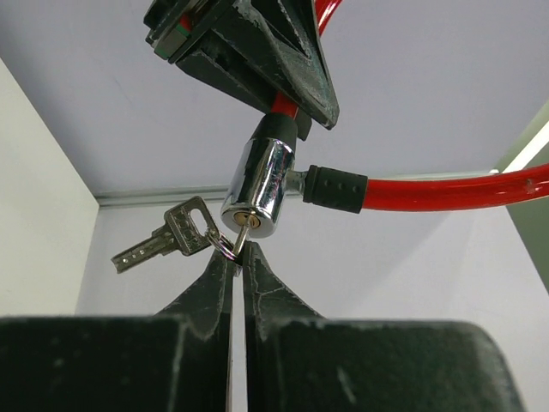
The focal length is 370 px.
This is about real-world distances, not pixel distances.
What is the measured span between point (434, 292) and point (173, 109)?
2.037ft

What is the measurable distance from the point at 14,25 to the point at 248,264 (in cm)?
61.7

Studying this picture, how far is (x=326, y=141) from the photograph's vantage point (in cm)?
76.6

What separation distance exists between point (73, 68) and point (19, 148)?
155 millimetres

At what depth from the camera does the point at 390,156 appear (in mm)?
823

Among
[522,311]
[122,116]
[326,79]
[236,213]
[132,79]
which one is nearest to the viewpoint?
[236,213]

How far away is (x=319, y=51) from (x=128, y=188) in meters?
0.745

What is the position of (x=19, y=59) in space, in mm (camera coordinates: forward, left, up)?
(555, 407, 233)

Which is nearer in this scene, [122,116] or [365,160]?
[122,116]

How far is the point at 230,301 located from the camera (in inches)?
3.39

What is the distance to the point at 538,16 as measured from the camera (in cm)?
58.0

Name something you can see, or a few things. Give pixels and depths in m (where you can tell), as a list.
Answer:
- key [243,238]
- chrome lock cylinder [259,187]: 0.154 m

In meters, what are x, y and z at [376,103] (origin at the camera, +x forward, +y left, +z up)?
(0.695, -0.184, 0.187)

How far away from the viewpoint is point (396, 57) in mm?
619

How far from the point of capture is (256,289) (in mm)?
94

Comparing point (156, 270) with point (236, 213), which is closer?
point (236, 213)

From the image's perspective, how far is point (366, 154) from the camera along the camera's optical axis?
0.813m

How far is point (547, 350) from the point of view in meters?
0.712
